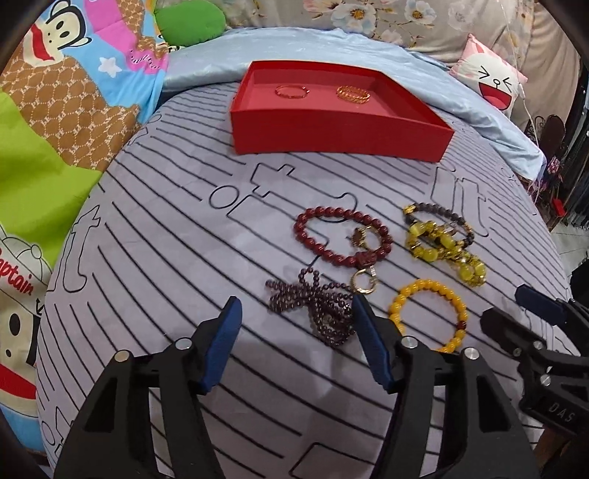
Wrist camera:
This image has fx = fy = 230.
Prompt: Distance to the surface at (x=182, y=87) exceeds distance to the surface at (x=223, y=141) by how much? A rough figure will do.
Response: Approx. 4 inches

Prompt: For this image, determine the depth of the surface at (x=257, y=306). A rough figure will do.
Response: Approx. 5 inches

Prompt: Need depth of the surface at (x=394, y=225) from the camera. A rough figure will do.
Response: Approx. 7 inches

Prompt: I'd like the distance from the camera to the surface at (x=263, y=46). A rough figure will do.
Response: Approx. 17 inches

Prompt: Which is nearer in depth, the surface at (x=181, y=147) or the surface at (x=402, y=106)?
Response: The surface at (x=181, y=147)

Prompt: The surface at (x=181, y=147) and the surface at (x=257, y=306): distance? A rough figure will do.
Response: Approx. 8 inches

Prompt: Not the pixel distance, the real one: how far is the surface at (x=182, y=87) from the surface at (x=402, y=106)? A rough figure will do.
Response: Approx. 15 inches

